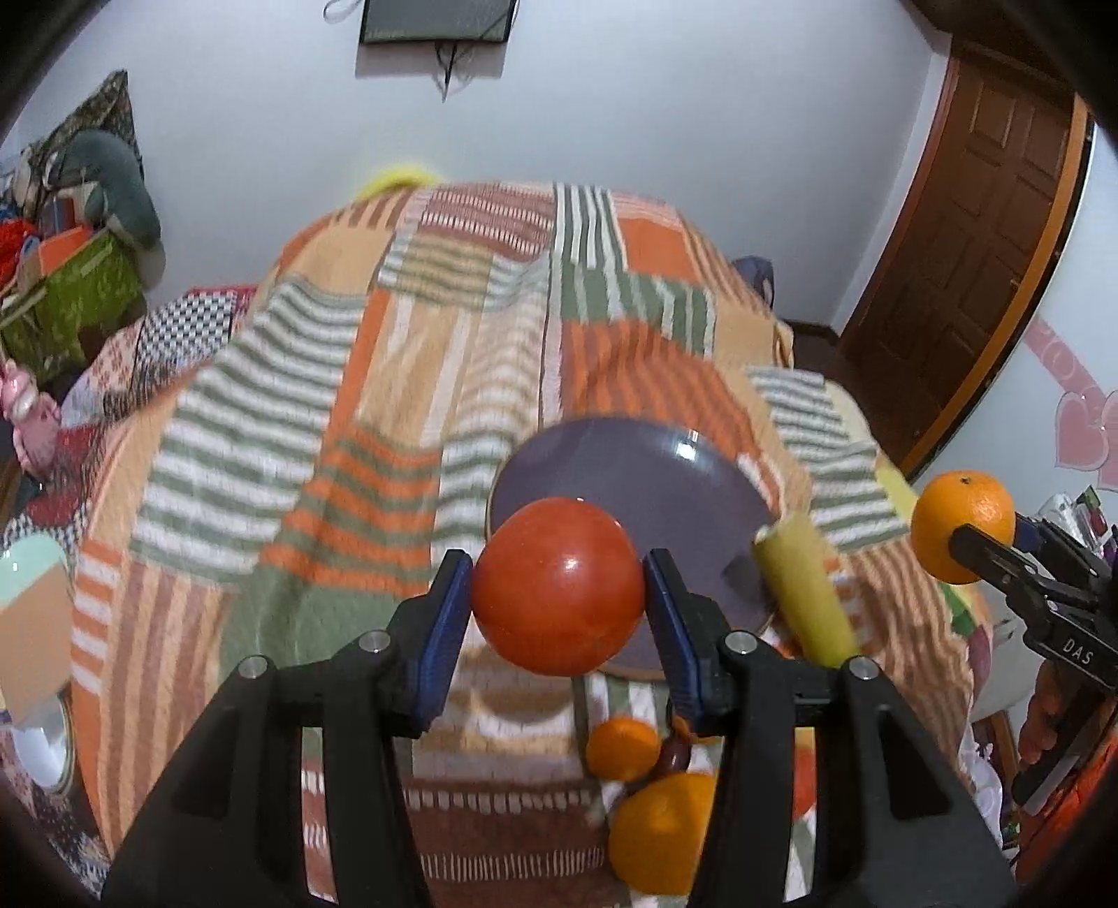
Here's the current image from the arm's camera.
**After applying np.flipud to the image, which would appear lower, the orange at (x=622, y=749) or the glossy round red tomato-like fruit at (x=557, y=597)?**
the glossy round red tomato-like fruit

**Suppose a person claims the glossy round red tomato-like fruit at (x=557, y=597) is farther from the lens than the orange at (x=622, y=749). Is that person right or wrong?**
wrong

